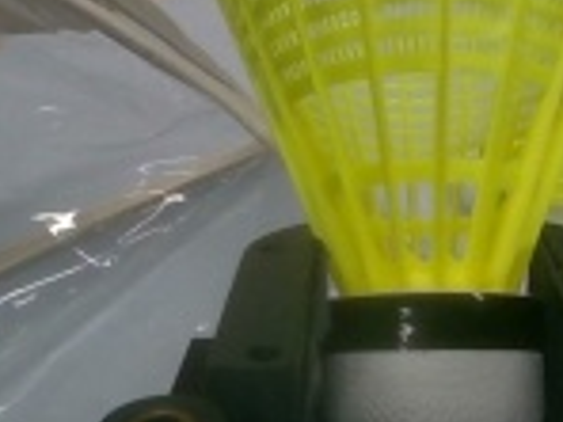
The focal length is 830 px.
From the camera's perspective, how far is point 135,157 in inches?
15.02

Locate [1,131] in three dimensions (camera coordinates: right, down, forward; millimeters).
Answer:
(-127, -36, 390)

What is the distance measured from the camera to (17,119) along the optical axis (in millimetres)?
392

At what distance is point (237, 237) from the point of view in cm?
37.2

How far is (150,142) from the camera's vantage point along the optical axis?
1.263 feet

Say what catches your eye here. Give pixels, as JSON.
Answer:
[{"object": "shuttlecock", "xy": [435, 169]}]

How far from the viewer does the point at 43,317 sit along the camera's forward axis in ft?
1.15

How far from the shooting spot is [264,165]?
0.39 meters

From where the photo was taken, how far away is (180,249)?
367 millimetres

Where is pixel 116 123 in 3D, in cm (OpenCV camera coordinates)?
(-7.5, -4.0, 39.0)

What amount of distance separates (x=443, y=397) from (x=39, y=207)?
312mm

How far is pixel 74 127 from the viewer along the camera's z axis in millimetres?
390
